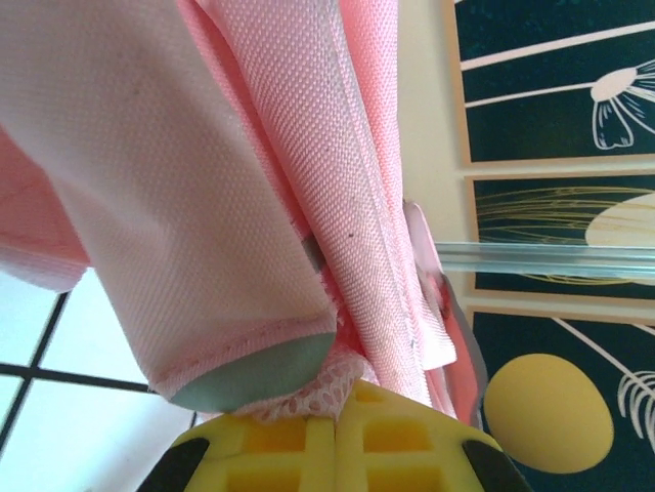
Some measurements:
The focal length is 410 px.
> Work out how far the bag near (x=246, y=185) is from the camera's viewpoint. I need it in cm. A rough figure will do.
6 cm.
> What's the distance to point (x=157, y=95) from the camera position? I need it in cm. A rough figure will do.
6 cm.
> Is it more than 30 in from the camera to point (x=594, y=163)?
No.
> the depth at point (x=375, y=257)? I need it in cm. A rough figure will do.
7 cm.
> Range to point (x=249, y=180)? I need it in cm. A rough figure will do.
6 cm.
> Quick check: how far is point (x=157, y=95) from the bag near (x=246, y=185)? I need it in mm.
17 mm.
